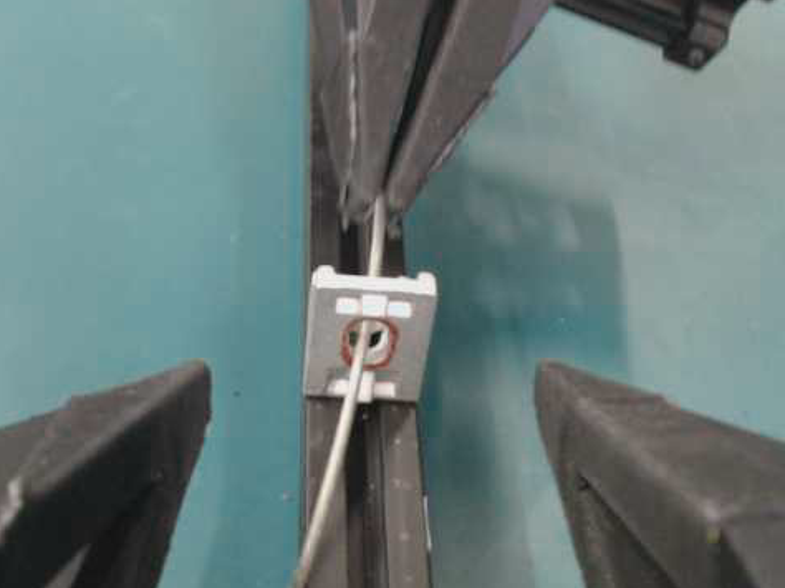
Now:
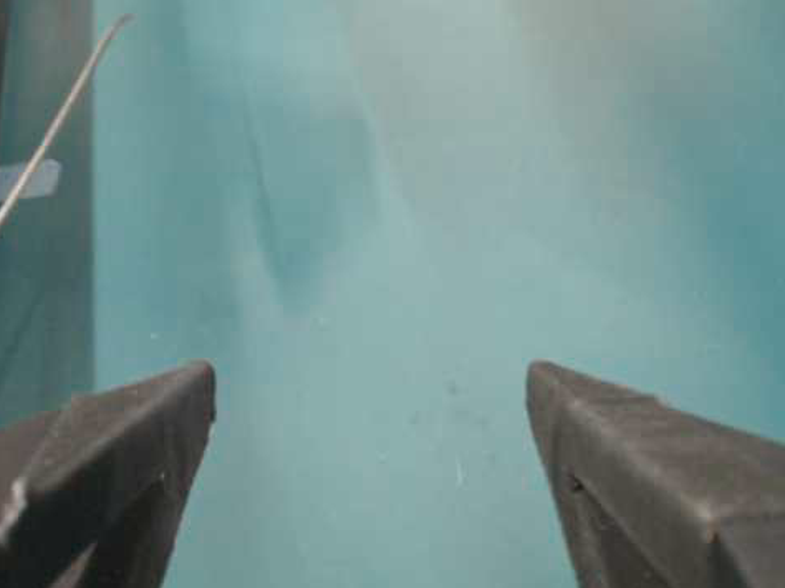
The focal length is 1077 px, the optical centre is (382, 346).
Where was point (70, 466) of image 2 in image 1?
on the gripper
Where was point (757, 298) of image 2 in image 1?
out of view
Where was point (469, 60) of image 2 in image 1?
out of view
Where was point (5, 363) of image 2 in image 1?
hidden
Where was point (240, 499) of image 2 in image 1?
hidden
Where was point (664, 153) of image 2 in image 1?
out of view
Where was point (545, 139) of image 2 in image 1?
out of view
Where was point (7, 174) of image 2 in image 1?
hidden
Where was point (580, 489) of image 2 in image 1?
on the gripper
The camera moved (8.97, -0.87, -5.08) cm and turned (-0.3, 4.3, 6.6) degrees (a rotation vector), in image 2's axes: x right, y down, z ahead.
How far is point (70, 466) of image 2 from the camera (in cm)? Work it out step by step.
Same point in image 1: it moves with the camera, so can't triangulate
Depth by eye ≈ 9.8 cm
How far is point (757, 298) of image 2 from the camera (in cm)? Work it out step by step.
Same point in image 1: out of view, so can't triangulate
Depth by eye ≈ 34.8 cm
